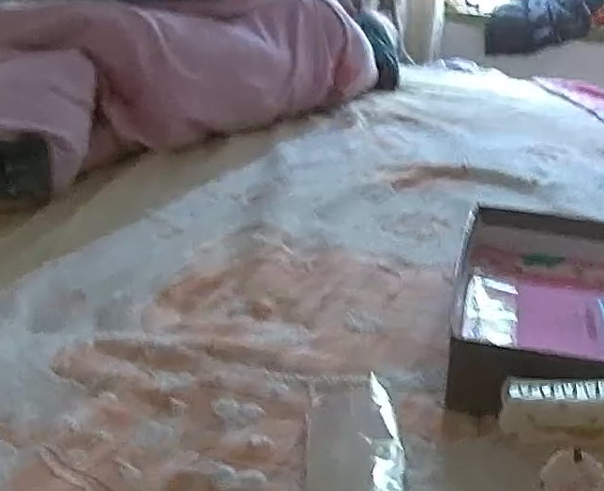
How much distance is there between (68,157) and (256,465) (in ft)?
1.655

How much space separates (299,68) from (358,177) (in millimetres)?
329

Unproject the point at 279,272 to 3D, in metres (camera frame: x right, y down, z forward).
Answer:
(-0.016, 0.019, 0.421)

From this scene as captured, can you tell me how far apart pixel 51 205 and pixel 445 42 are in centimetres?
259.0

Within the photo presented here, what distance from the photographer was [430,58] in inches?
104.62

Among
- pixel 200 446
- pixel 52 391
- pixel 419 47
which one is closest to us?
pixel 200 446

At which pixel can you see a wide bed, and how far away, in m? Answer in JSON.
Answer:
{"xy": [255, 335], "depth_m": 0.335}

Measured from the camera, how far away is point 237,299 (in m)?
0.384

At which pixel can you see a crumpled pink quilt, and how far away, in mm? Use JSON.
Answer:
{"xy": [95, 70], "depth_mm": 677}

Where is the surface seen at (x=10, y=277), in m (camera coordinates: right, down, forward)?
(-0.232, 0.015, 0.417)

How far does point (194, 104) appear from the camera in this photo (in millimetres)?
751

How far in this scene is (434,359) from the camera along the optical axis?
0.309 meters

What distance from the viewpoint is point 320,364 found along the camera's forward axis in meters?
0.304

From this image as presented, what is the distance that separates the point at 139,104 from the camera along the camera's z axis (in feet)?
2.342

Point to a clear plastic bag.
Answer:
(352, 457)

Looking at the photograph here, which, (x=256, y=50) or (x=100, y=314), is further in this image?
(x=256, y=50)

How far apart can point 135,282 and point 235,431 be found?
0.607ft

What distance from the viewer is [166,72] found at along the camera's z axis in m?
0.712

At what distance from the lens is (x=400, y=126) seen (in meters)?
0.901

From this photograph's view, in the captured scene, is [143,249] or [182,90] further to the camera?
[182,90]
